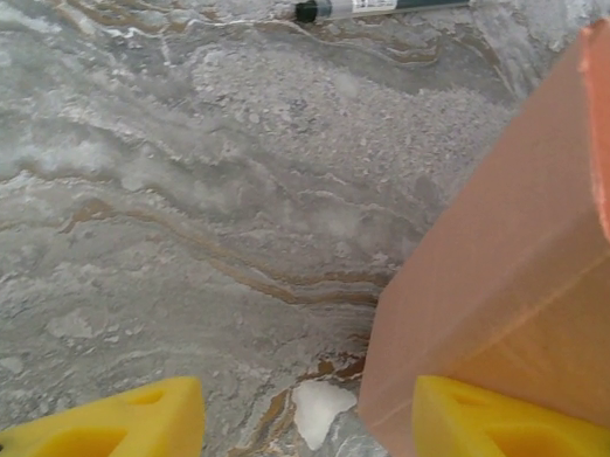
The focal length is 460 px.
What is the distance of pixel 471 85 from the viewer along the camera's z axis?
22.6cm

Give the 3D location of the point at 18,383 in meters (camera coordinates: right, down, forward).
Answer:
(-0.072, 0.039, 0.113)

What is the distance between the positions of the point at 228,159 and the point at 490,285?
105 millimetres

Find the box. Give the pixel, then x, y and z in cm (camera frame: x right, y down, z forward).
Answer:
(528,254), at (3.4, 0.4, 6.9)

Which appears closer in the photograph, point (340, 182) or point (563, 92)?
point (563, 92)

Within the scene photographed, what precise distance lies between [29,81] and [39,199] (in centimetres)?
4.0

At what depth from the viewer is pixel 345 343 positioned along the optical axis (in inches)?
6.01

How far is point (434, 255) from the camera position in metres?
0.117

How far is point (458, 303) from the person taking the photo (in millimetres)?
88

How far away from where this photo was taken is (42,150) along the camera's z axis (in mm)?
135

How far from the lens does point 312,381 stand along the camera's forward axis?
0.144 metres

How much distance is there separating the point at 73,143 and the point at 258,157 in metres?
0.060

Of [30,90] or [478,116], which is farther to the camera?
[478,116]

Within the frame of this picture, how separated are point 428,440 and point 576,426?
25 mm

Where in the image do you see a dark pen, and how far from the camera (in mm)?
[389, 5], 214 mm

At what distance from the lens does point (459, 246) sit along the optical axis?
101 mm

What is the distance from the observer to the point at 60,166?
136 mm

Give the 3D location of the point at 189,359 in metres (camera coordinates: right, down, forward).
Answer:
(-0.033, 0.038, 0.132)

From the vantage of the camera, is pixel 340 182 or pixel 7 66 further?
pixel 340 182
